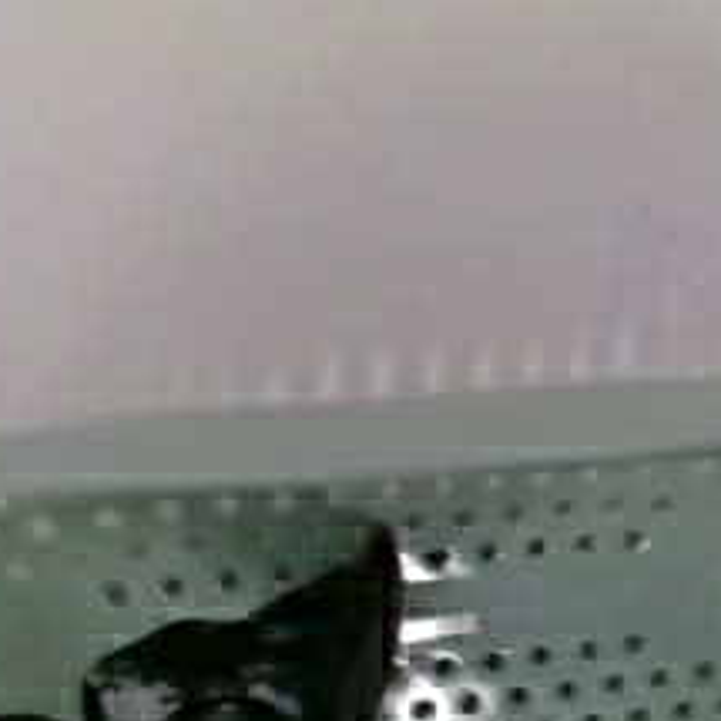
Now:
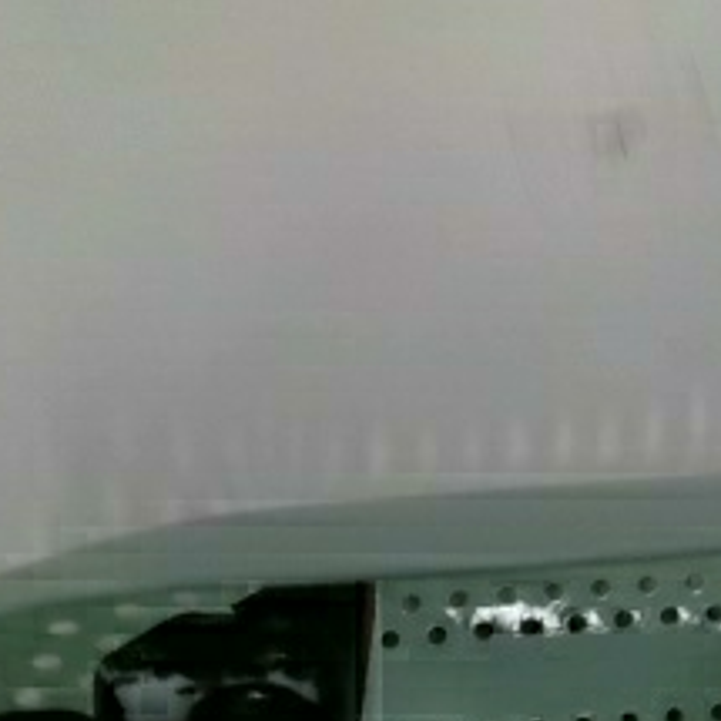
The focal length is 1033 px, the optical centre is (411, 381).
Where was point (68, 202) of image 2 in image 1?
out of view
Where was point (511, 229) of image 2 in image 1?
out of view
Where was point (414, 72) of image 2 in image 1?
out of view
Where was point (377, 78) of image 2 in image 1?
out of view
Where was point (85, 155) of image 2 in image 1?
out of view
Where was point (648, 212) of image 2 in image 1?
out of view
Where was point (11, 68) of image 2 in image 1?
out of view
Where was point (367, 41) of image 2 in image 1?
out of view
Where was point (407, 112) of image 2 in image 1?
out of view
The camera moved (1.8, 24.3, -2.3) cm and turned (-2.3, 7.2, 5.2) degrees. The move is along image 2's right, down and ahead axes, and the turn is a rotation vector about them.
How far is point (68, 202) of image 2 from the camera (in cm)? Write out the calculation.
In image 1: out of view, so can't triangulate
Depth ≈ 18.2 cm
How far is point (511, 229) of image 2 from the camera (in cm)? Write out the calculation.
In image 1: out of view, so can't triangulate
Depth ≈ 18.0 cm
